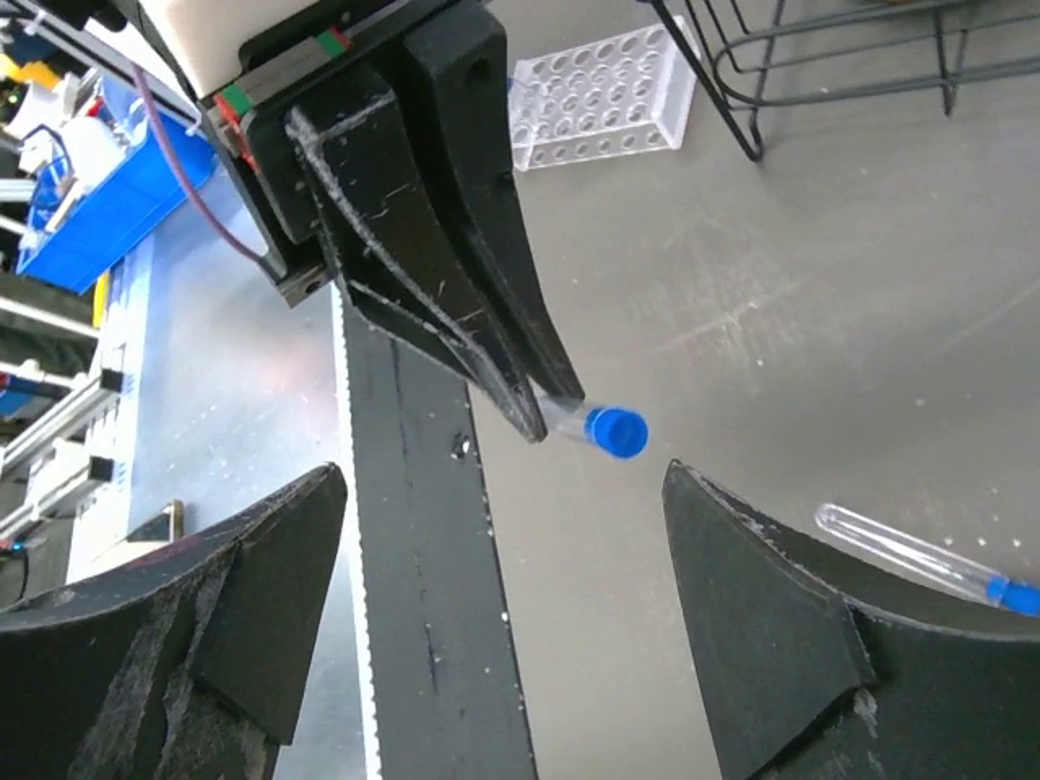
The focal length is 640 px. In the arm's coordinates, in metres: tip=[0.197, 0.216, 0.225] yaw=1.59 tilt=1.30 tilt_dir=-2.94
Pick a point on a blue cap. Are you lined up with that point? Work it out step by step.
Blue cap: at (619, 431)
Going straight down, the gripper lands at: (743, 567)
Offset right in the image ≈ 0.018 m (measured in the arm's xy plane; from this camera angle, the point appears left of the landing spot)
Offset up in the image ≈ 0.017 m
Image right, in the arm's axes = (cos(yaw), sin(yaw)) = (cos(1.59), sin(1.59)) = (-0.019, 1.000)
Image up, in the arm's axes = (-sin(yaw), cos(yaw)) = (-1.000, -0.019)
Move = offset right × image right + offset up × image up = 0.018 × (-0.019, 1.000) + 0.017 × (-1.000, -0.019) = (-0.017, 0.018) m
Target = tip + move = (0.197, 0.216) + (-0.017, 0.018) = (0.180, 0.234) m
Length of the move = √((-0.017)² + 0.018²) = 0.025 m
Lined up (within 0.02 m)? 0.025 ≥ 0.02, so no
